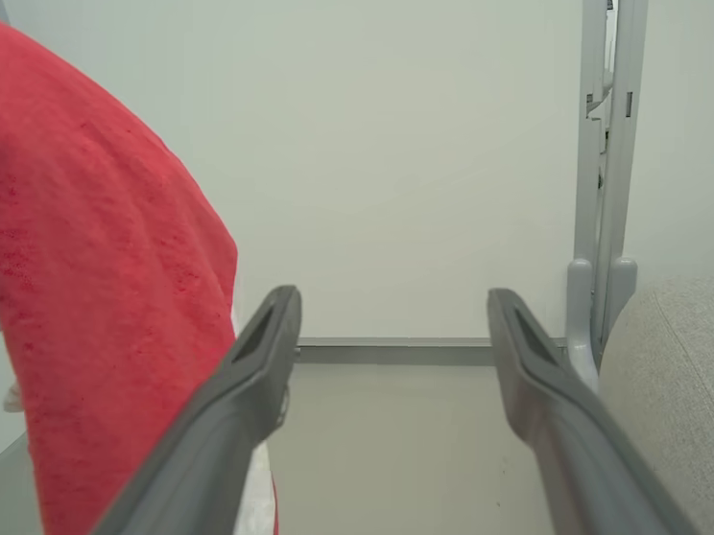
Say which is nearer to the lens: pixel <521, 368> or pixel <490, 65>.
pixel <521, 368>
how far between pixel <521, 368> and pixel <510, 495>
67.6 cm
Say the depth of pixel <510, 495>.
65.9 cm
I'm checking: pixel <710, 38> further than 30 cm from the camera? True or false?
true
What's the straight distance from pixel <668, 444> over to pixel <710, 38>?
56.5 cm
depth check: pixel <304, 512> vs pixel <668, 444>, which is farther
pixel <304, 512>
